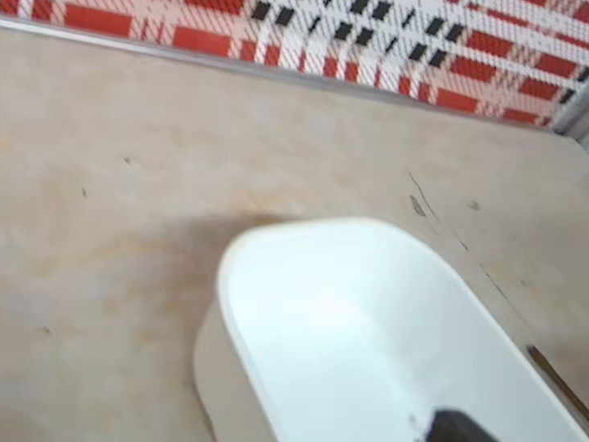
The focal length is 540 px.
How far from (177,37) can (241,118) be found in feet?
0.436

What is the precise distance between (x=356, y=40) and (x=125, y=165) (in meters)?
0.363

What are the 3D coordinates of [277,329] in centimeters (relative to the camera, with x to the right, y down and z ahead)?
(-1.4, 5.8, 33.9)

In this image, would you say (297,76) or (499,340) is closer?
(499,340)

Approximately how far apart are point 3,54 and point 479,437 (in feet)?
1.293

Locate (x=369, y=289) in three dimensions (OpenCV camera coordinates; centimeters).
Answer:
(4.0, 3.6, 36.5)

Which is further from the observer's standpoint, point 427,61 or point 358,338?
point 427,61

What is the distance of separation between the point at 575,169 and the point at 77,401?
66.6 cm

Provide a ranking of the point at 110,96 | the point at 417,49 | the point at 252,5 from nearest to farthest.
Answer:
the point at 110,96 → the point at 252,5 → the point at 417,49

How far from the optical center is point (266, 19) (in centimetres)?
56.9

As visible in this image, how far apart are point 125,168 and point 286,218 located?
12.5cm

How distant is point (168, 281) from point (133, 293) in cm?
2.5

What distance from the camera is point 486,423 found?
1.112ft

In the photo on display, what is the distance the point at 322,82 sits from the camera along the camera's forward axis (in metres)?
0.585

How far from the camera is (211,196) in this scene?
0.389 meters

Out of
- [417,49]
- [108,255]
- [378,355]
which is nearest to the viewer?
[108,255]

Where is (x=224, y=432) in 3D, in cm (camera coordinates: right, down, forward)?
(-3.5, 8.9, 26.6)

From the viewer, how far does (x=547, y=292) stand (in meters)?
0.526

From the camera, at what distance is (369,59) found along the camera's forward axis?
0.661 meters

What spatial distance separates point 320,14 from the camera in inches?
23.28

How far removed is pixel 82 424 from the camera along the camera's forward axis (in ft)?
0.804

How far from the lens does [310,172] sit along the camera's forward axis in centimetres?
47.1

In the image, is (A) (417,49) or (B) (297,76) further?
(A) (417,49)
